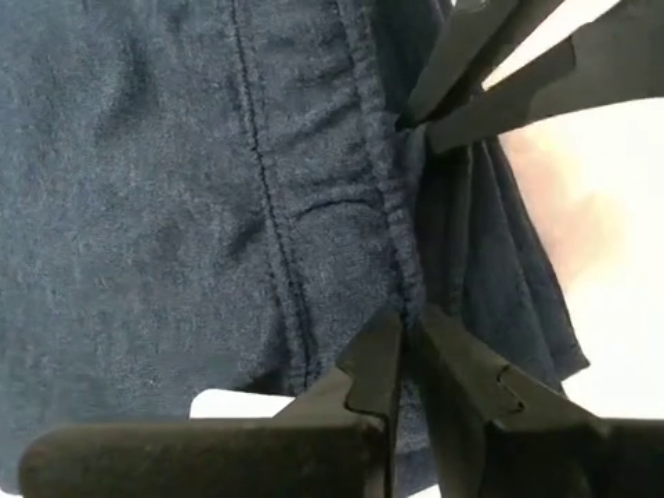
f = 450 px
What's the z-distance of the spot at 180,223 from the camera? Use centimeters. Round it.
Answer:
The spot at 180,223 appears at a camera distance of 13cm.
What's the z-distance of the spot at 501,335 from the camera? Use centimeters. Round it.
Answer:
The spot at 501,335 appears at a camera distance of 12cm.
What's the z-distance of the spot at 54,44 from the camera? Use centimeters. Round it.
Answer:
The spot at 54,44 appears at a camera distance of 14cm.
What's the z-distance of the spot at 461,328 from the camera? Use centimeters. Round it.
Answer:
The spot at 461,328 appears at a camera distance of 9cm.
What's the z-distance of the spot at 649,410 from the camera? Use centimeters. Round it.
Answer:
The spot at 649,410 appears at a camera distance of 15cm.
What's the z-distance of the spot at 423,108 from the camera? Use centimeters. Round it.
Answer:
The spot at 423,108 appears at a camera distance of 11cm.
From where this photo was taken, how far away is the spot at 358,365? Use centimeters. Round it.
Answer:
The spot at 358,365 appears at a camera distance of 7cm.
